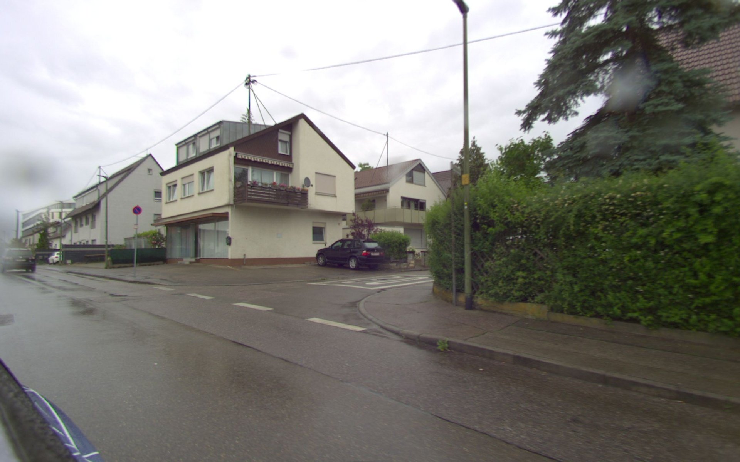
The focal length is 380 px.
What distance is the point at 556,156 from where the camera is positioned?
8373mm

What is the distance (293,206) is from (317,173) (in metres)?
3.45

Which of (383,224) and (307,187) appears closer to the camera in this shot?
(307,187)

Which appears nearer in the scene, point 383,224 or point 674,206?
point 674,206

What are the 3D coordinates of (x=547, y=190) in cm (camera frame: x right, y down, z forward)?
(357, -74, 750)

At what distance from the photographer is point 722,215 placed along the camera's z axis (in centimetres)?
498

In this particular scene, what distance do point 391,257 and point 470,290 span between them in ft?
48.5

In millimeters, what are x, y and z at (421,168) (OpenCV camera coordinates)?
(5354, -5591, 36264)

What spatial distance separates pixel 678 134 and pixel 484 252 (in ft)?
13.0

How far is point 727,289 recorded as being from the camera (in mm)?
4945

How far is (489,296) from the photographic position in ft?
24.2

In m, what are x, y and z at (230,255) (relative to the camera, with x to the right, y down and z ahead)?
(-7.61, 1.45, 21.83)

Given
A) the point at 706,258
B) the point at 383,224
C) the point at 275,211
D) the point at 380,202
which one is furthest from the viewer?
the point at 380,202

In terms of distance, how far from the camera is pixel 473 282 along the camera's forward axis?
7743mm

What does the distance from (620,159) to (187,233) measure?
96.0ft

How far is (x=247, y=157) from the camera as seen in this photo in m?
22.5

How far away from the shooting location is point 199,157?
25687 millimetres

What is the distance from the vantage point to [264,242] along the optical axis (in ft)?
76.9

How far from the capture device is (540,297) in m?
6.73

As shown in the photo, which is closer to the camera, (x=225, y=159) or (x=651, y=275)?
(x=651, y=275)

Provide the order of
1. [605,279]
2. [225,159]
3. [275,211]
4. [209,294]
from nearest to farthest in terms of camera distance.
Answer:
1. [605,279]
2. [209,294]
3. [225,159]
4. [275,211]

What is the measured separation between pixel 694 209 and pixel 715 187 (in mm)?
348

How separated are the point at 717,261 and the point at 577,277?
5.68 ft
